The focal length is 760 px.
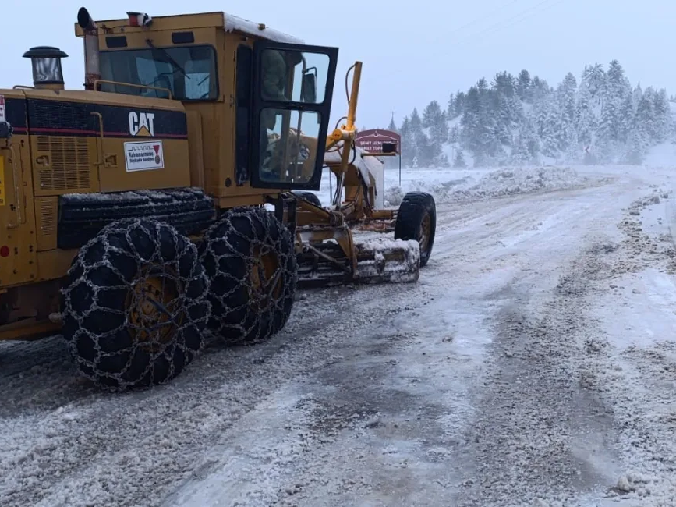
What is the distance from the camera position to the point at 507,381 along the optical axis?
5.33 metres

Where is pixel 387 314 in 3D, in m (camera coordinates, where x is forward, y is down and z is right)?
(7.59, 0.61, 0.50)

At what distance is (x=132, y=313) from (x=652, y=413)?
10.9ft

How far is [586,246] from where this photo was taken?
38.8 feet

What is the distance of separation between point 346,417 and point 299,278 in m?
4.20

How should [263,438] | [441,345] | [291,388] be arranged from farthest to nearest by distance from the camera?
1. [441,345]
2. [291,388]
3. [263,438]

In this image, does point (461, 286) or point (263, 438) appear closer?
point (263, 438)

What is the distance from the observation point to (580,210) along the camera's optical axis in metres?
17.9

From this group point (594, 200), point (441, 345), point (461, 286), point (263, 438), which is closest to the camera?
point (263, 438)

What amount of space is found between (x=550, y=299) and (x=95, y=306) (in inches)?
198

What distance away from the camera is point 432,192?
977 inches

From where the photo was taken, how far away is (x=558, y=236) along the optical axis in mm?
13271

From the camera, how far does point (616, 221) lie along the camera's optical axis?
50.0 ft

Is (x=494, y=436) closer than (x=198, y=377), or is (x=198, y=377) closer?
(x=494, y=436)

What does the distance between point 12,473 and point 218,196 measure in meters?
3.39

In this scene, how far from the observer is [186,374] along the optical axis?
5587 millimetres

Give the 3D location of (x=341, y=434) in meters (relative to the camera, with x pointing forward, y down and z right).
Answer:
(4.38, 1.04, 0.02)

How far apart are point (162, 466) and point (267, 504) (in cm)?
71

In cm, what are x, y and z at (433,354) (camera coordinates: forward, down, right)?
(604, 80, 76)

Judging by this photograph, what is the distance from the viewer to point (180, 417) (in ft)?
15.2

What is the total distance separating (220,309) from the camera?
6.18 metres

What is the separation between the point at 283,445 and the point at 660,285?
590 cm
